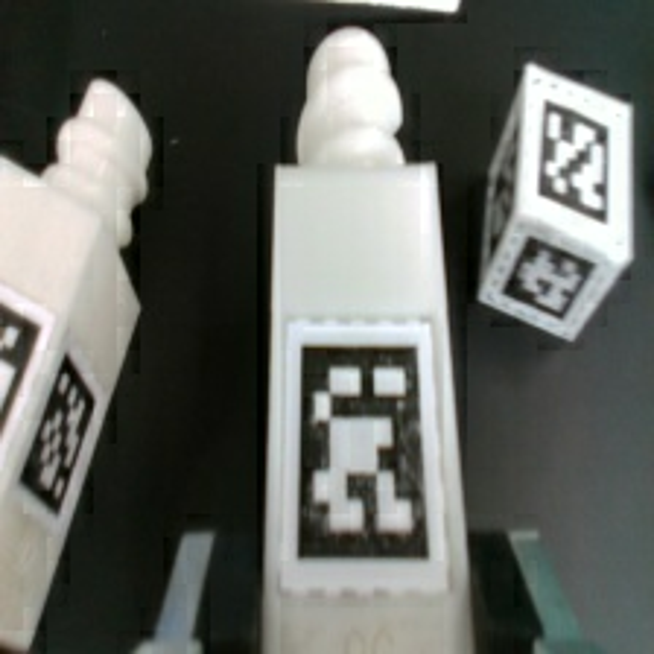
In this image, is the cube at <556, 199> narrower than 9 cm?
Yes.

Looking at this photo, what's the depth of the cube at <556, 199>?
Approximately 12.7 cm.

